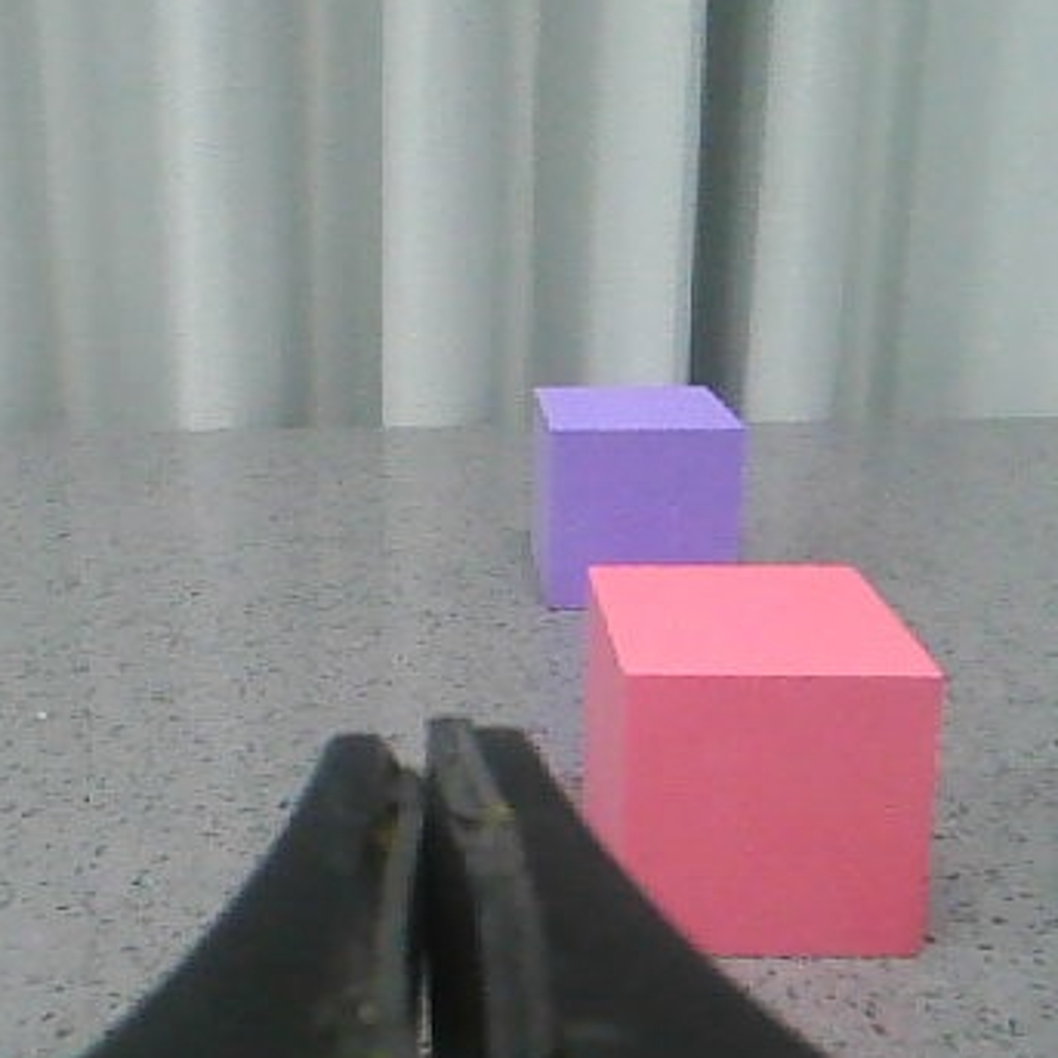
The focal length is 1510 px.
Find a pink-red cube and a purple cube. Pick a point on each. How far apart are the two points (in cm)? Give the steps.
Pink-red cube: pixel (763, 695), depth ≈ 28.6 cm
Purple cube: pixel (640, 464), depth ≈ 47.6 cm
Gap in the image plane ≈ 4.7 cm
Depth gap = 47.6 - 28.6 = 19.0 cm
Total distance = √(gap in the image plane² + depth gap²) = √(4.7² + 19.0²) = 19.6 cm
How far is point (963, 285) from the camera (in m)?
0.736
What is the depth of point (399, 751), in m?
0.401
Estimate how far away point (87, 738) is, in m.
0.400
